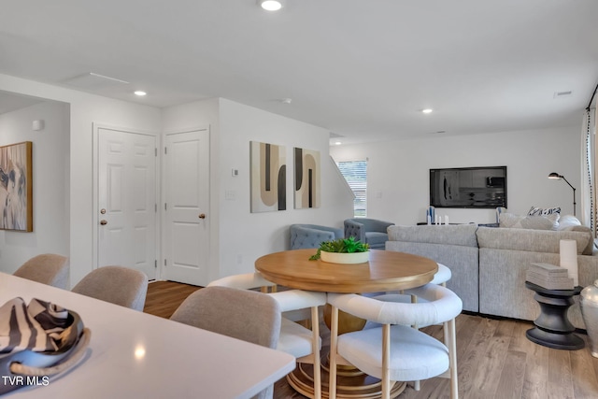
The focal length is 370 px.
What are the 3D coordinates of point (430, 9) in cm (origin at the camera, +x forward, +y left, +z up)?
(239, -85, 123)

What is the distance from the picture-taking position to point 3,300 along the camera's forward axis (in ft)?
4.17

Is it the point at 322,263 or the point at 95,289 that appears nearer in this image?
the point at 95,289

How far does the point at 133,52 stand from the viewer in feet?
10.1

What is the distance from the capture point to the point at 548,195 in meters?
6.67

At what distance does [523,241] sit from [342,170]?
5862 mm

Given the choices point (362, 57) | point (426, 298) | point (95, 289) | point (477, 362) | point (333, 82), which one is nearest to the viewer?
point (95, 289)

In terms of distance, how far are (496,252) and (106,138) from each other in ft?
14.3

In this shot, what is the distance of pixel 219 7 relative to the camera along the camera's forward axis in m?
2.34

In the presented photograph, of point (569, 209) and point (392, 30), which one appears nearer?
point (392, 30)

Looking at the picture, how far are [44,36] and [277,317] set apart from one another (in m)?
2.97

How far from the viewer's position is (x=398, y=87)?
4.08m

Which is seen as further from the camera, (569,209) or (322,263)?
(569,209)

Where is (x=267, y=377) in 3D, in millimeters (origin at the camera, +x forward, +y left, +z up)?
(715, 61, -346)

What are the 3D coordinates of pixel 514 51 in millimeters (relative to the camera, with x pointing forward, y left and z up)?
(3100, -1807, 1239)

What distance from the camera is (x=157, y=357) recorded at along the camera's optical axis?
0.80 meters

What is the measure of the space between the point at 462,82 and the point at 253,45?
230 cm

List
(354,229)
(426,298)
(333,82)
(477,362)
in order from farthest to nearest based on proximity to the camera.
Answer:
(354,229) > (333,82) > (477,362) > (426,298)

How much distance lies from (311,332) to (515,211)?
6.36 metres

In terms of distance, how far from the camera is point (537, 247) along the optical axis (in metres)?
3.22

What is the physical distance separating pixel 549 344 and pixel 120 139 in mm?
4800

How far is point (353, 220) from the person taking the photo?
6621mm

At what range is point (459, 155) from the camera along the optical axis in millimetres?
7430
